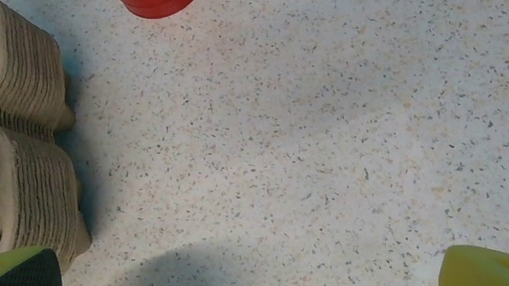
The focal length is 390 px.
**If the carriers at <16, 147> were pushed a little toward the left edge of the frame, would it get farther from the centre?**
Yes

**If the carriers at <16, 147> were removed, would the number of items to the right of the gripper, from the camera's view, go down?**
No

